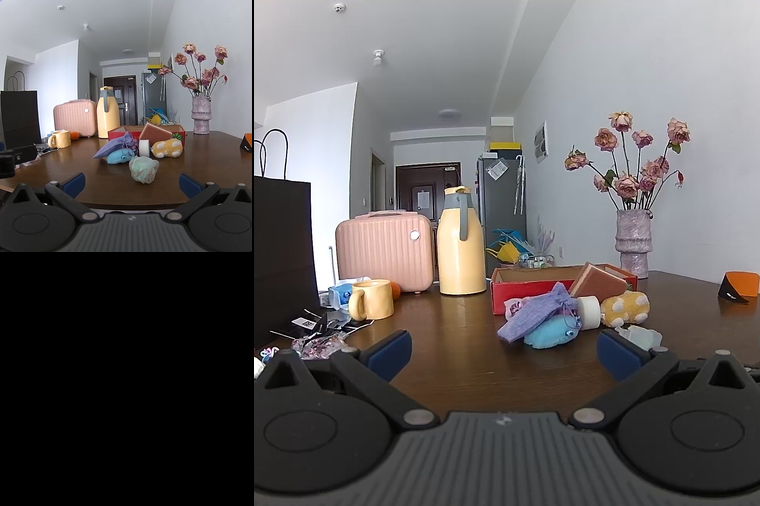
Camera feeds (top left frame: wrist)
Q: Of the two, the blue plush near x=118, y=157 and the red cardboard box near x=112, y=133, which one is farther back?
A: The red cardboard box.
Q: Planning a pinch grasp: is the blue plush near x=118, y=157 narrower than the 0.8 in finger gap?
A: No.
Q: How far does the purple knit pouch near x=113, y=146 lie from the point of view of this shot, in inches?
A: 17.1 in.
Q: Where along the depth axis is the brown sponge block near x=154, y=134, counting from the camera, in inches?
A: 19.2 in.
